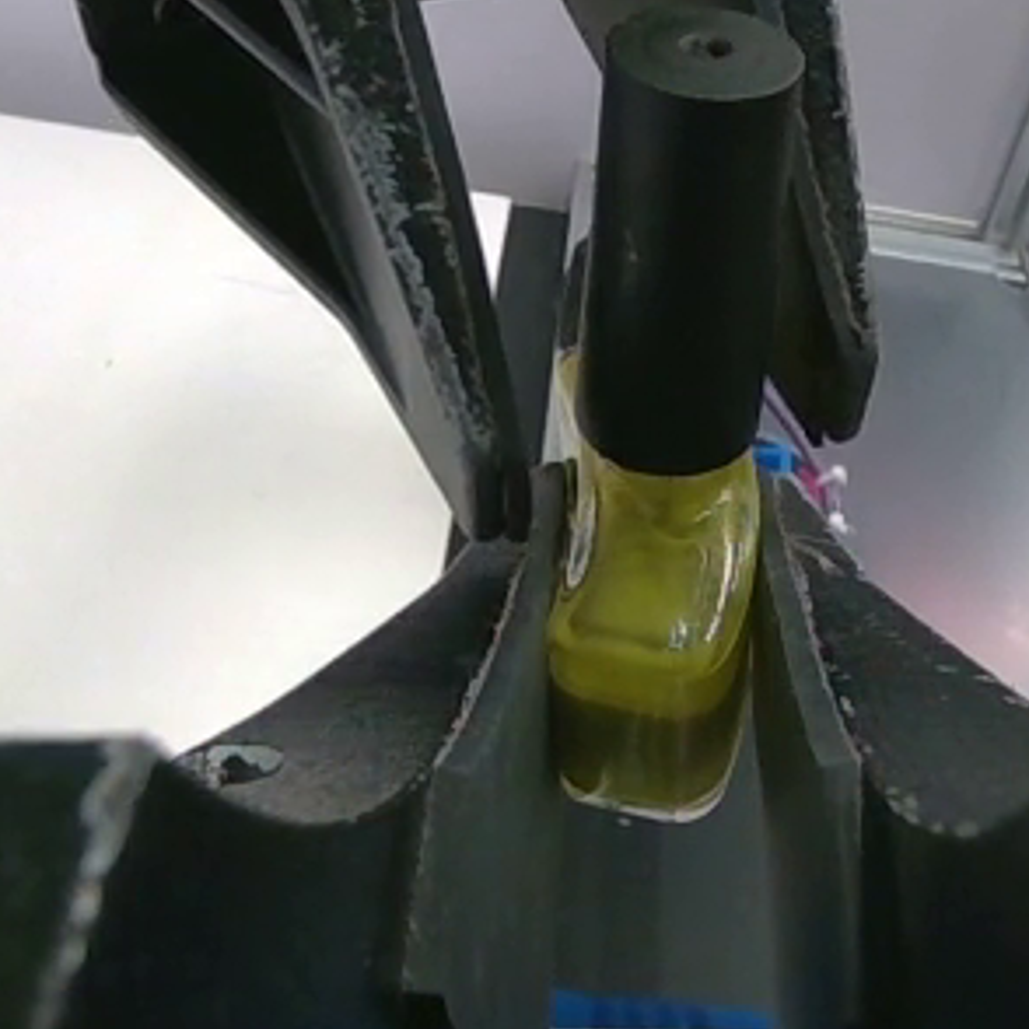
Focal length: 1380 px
The distance between the lens and the polish bottle at <659, 705> is 11cm.
In real life, the polish bottle at <659, 705> is about 7cm long.
